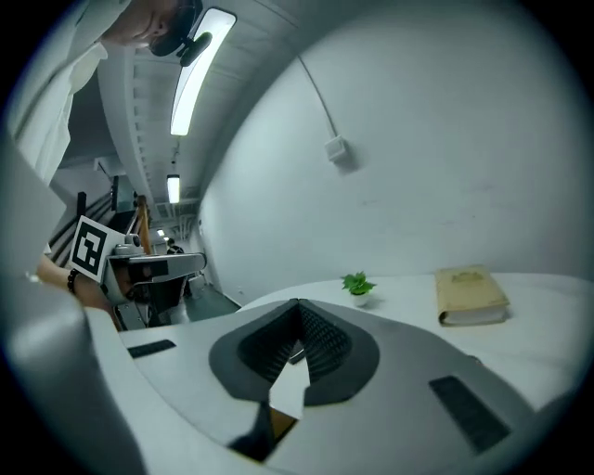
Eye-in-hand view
Can you see whether the small green plant near (358, 286) or the spot at pixel (346, 155) is farther from the camera? Answer: Probably the spot at pixel (346, 155).
How far into the scene is the spot at pixel (391, 285), counting from the camera (inches)? Answer: 18.3 inches from the camera.
Is the spot at pixel (392, 194) nearer the camera than the spot at pixel (301, 131), or is it the reverse? Answer: The spot at pixel (392, 194) is the nearer one.
